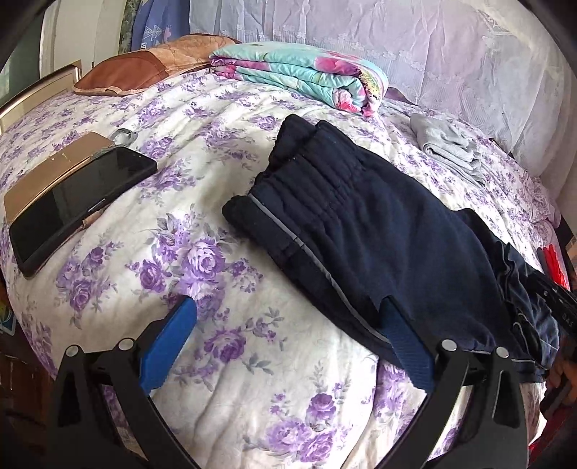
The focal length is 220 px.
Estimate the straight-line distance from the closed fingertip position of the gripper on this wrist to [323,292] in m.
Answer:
0.025

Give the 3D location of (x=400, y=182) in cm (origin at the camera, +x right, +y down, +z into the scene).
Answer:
(9.8, -4.7, 16.9)

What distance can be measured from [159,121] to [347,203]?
0.268 metres

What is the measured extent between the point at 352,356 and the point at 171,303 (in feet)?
0.340

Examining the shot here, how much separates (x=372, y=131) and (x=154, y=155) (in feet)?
1.146

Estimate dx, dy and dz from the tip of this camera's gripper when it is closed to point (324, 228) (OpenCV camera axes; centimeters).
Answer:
(2.3, -4.0, 0.2)

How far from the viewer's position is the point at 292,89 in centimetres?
42.6

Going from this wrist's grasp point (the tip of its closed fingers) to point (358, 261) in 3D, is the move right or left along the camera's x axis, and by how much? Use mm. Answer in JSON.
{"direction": "right", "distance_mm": 44}

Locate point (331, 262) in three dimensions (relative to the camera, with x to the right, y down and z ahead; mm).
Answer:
(24, 14, 119)

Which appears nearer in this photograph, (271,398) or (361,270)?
(271,398)

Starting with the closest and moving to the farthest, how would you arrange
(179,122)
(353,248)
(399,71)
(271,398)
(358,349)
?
(271,398)
(358,349)
(353,248)
(179,122)
(399,71)

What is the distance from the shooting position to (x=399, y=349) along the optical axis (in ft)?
0.272

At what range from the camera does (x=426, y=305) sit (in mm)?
145

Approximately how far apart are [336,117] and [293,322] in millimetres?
372

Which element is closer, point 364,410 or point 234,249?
point 364,410

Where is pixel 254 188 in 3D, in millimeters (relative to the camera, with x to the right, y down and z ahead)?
(-19, -28, 125)

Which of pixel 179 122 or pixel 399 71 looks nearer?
pixel 179 122

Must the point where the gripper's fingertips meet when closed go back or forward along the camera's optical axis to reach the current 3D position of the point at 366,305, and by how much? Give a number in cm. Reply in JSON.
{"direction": "back", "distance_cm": 2.1}

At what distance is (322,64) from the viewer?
0.370m

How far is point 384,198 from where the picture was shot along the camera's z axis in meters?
0.158

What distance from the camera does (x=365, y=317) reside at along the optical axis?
4.27 inches

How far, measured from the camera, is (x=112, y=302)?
9.0 centimetres

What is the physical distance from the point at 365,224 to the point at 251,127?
0.208 m

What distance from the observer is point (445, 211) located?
0.649 feet

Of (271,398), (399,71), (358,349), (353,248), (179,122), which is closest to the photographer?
(271,398)

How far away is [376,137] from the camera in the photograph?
33.8 centimetres

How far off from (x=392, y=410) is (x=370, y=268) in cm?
9.7
